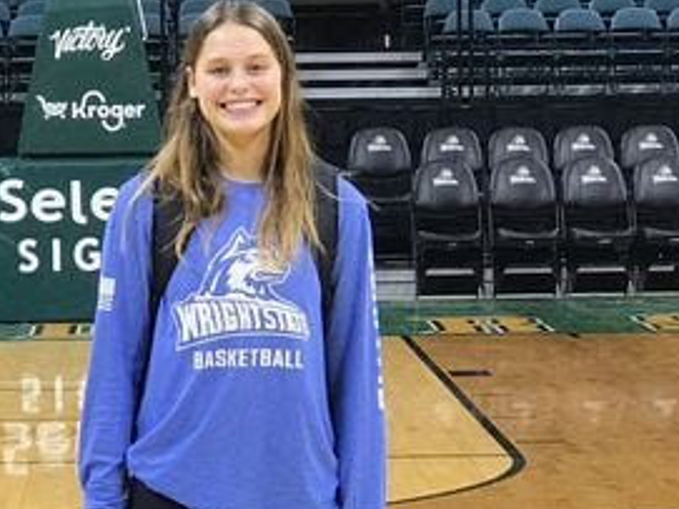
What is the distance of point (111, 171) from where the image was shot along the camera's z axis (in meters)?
11.6

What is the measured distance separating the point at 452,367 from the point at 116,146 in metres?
2.32

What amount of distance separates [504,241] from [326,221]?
10314mm

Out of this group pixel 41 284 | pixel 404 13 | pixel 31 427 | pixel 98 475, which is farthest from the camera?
pixel 404 13

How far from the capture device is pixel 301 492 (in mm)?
3270

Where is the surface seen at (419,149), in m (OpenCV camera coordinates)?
(0.57, -0.76, 15.62)

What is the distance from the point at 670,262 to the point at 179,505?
1104cm

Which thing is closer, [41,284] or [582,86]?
[41,284]

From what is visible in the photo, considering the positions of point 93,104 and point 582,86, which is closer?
point 93,104

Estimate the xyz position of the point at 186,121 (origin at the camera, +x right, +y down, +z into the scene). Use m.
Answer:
(-0.24, -0.21, 3.36)

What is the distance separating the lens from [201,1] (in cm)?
1734

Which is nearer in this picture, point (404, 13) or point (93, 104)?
point (93, 104)

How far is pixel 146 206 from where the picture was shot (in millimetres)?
3330

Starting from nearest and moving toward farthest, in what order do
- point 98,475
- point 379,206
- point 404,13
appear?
point 98,475
point 379,206
point 404,13

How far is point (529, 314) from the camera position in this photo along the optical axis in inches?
507

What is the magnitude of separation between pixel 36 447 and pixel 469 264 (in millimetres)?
5728

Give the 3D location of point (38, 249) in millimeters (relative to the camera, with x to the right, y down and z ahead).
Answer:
(-1630, -28, 11624)

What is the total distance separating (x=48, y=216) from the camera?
11.6m

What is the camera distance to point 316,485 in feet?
10.8

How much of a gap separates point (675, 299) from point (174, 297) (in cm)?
1052

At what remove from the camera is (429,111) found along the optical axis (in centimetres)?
1557

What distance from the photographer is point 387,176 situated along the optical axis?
48.8 ft

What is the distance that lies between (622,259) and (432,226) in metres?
1.23
